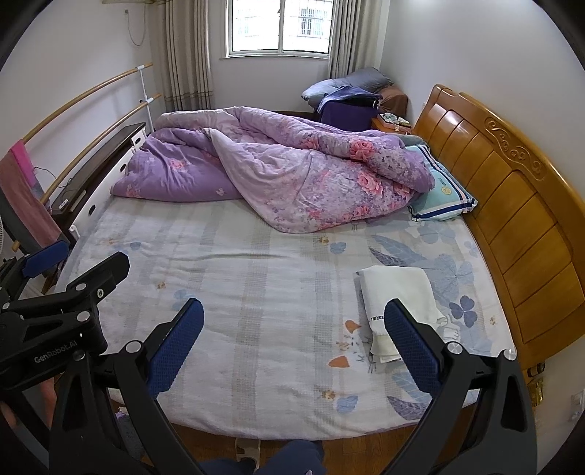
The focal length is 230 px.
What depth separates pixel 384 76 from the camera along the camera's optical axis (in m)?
1.882

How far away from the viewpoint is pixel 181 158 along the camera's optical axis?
3.436 feet

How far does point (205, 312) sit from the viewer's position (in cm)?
64.2

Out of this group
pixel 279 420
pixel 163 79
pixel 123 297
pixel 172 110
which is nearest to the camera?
pixel 279 420

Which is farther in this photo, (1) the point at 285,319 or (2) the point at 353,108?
(2) the point at 353,108

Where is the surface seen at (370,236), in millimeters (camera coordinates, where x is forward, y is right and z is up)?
(886, 321, 4)

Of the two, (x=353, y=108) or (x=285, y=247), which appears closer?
(x=285, y=247)

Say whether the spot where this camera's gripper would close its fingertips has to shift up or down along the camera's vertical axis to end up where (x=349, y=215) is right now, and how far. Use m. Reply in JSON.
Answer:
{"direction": "up", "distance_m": 0.126}

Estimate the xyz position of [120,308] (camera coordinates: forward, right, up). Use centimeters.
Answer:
(60.1, -61.3, -25.2)

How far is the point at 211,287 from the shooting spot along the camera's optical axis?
0.702m

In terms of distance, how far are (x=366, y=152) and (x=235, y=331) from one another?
2.722 ft

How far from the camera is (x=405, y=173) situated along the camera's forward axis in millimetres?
820

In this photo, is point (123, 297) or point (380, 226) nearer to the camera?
point (123, 297)

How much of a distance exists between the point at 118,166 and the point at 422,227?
2.465 metres

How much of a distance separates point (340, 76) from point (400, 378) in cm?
311.2

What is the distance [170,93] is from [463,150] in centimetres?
351.4

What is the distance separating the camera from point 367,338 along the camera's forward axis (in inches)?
24.43

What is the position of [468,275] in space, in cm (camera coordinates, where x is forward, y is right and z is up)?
(75.1, 77.0, -16.6)

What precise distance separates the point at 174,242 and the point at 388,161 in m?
0.922

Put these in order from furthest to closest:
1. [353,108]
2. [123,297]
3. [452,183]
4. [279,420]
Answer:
1. [353,108]
2. [452,183]
3. [123,297]
4. [279,420]

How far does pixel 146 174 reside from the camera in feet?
3.099

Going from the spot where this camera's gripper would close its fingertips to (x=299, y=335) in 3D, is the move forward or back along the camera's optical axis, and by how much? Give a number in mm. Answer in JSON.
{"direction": "forward", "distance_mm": 496}

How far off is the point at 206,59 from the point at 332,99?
6.045 ft

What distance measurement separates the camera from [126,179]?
926mm

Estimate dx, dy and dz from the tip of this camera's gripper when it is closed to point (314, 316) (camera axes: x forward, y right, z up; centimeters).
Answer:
(53.6, 6.8, -20.9)

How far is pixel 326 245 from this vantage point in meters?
0.849

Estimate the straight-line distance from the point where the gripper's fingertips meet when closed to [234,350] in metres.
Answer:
0.558
